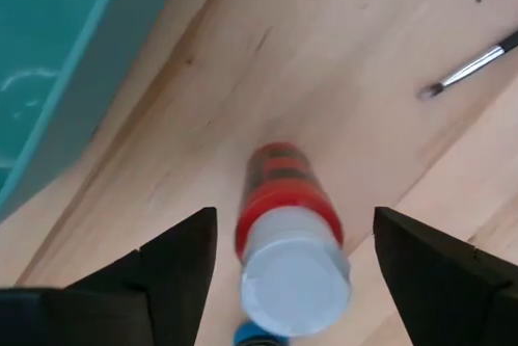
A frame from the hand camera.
| the red paint bottle @ (288,248) offset left or right | Left by 5 millimeters |
